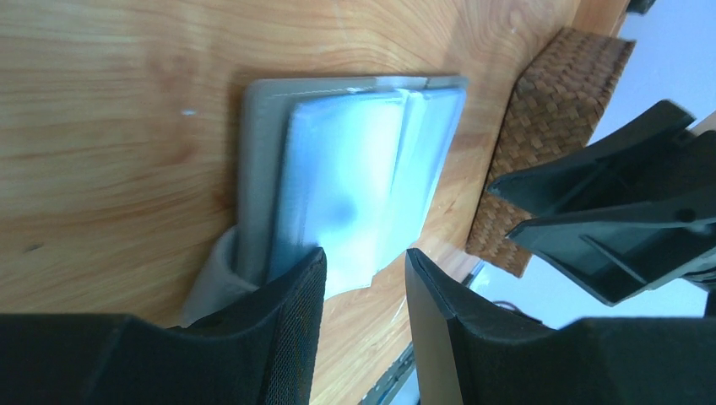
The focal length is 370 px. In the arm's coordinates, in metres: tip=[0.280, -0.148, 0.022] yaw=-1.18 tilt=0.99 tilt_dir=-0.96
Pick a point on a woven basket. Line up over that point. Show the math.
Woven basket: at (565, 84)
Where the gripper would land: (342, 240)
Offset right in the picture ≈ 0.285 m
Offset up in the picture ≈ -0.012 m (measured parallel to the ground, though from here the point appears above the landing spot)
Picture right, in the arm's axes = (cos(yaw), sin(yaw)) = (cos(-1.18), sin(-1.18)) = (0.381, -0.925)
Picture up, in the arm's axes = (-sin(yaw), cos(yaw)) = (0.925, 0.381)
Move = offset right × picture right + offset up × picture up = 0.285 × (0.381, -0.925) + (-0.012) × (0.925, 0.381) = (0.097, -0.268) m
Goal = tip + move = (0.280, -0.148) + (0.097, -0.268) = (0.377, -0.416) m
Length of the move = √(0.097² + (-0.268)²) = 0.285 m
Lined up before the move (within 0.02 m)? 0.285 ≥ 0.02, so no
